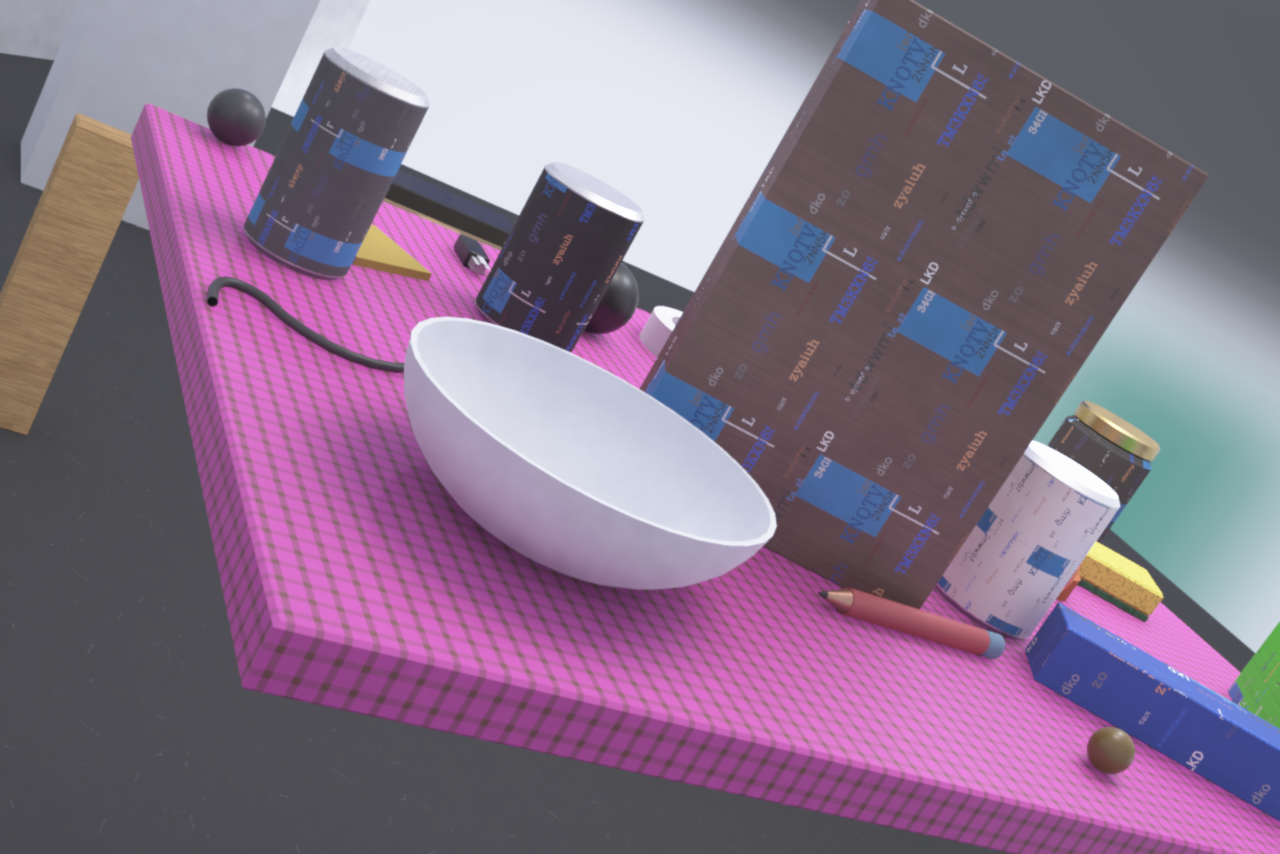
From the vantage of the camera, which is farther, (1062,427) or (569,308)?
(1062,427)

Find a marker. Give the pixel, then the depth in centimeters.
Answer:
(915,622), 81.5 centimeters

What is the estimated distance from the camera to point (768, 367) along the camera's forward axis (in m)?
0.798

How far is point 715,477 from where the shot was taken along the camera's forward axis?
73.8 centimetres

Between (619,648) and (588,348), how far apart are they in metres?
0.437

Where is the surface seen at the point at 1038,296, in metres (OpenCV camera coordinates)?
(0.216, -0.071, 0.785)

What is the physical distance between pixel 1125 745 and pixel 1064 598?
30.8 centimetres

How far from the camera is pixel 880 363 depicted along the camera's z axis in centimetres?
79.7

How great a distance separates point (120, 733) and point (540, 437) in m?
1.255

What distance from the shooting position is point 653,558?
604 millimetres

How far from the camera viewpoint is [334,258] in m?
0.844

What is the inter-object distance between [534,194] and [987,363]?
31.6cm

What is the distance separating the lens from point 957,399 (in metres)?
0.803

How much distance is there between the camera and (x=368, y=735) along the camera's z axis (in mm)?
2057

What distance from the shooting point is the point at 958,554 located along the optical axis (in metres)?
0.921

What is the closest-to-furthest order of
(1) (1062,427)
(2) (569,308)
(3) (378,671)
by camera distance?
(3) (378,671) < (2) (569,308) < (1) (1062,427)

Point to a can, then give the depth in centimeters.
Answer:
(559,256), 92.3 centimeters

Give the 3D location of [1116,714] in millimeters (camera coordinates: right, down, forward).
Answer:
(286, 172, 867)

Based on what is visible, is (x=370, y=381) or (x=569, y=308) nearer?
(x=370, y=381)
